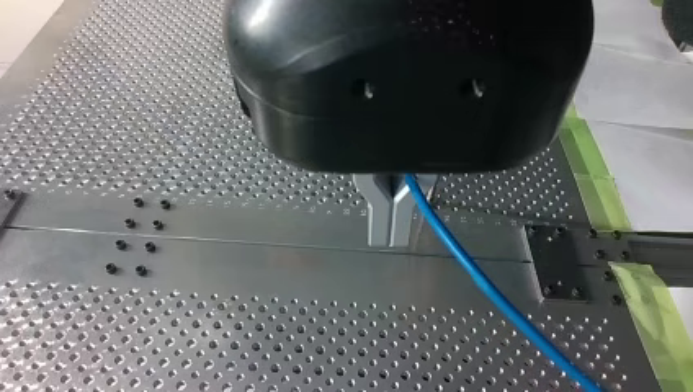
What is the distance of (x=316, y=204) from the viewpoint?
0.587 m

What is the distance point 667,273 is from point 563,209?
0.427 ft

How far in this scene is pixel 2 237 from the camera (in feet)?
1.721

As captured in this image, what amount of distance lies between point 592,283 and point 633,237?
0.327 feet

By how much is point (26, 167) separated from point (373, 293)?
1.435ft

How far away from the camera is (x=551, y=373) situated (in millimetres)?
472

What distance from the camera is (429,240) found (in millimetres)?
564

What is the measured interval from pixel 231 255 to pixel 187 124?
22.6 centimetres

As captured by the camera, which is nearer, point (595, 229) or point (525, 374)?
point (525, 374)

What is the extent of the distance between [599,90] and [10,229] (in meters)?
0.826

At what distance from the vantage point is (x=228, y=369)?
451 mm

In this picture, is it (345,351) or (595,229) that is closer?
(345,351)

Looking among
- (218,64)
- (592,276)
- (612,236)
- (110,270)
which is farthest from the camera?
(218,64)

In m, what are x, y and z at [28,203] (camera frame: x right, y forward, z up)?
(-0.361, 0.556, 0.009)

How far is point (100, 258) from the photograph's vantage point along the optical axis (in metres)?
0.517

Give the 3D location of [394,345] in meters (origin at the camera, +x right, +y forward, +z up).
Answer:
(0.041, 0.482, -0.130)

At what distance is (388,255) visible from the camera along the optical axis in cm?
54.6

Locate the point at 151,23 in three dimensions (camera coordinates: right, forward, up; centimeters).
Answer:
(-32.7, 81.1, 30.6)

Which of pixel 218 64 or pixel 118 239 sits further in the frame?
pixel 218 64

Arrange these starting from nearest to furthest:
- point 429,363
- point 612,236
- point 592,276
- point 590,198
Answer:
point 429,363
point 592,276
point 612,236
point 590,198

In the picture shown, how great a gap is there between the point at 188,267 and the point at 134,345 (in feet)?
0.305

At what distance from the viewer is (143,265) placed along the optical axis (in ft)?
1.692

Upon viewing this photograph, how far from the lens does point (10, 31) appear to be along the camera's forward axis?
77.6 cm
